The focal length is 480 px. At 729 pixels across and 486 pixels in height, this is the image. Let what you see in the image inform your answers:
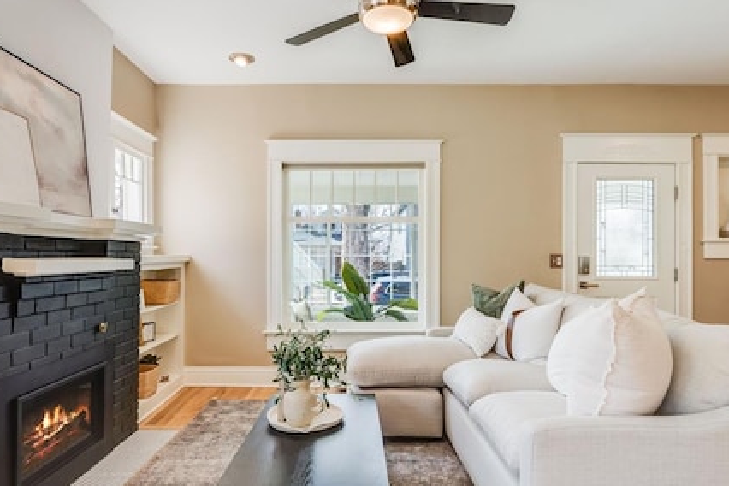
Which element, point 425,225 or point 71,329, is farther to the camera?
point 425,225

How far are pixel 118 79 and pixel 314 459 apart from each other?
306cm

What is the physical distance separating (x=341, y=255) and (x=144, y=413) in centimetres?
196

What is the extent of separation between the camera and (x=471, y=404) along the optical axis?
2367 mm

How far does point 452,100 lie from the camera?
13.7 ft

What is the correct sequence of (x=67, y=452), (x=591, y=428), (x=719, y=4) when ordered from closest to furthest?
(x=591, y=428)
(x=67, y=452)
(x=719, y=4)

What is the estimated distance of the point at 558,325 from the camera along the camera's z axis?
2.88m

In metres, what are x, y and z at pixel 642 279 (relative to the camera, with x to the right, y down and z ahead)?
(2.38, 0.32, 4.10)

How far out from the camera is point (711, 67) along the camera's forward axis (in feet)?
12.3

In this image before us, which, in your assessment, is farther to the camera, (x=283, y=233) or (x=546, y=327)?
(x=283, y=233)

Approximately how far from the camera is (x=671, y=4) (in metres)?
2.81

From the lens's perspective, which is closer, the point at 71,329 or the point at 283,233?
the point at 71,329

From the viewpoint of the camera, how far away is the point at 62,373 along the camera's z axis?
2278 millimetres

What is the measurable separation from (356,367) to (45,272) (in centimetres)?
173

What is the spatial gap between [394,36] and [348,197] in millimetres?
1859

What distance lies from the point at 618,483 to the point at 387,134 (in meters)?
3.20

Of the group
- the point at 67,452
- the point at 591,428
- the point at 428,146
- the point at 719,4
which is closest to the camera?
the point at 591,428

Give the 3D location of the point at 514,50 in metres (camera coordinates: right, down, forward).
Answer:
(1.08, -1.39, 3.46)

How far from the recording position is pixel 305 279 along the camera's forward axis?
4.26 meters

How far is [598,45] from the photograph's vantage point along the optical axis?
133 inches

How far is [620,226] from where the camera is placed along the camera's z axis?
4142 mm

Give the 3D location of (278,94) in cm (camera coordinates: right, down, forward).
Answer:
(-76, -128, 414)

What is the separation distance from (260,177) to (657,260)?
3.50 metres
